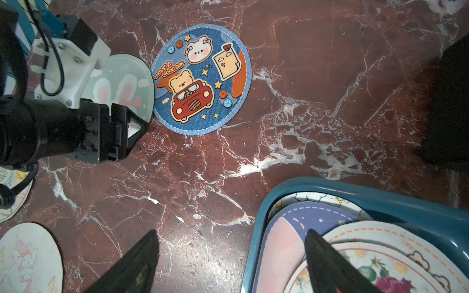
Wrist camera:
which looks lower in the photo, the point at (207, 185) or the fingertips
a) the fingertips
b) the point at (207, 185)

a

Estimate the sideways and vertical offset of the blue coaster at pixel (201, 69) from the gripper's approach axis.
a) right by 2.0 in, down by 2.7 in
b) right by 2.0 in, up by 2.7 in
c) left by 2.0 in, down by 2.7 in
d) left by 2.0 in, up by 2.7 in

d

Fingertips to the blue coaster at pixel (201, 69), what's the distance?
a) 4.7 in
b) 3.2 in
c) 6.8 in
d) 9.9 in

d

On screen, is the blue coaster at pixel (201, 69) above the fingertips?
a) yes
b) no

a

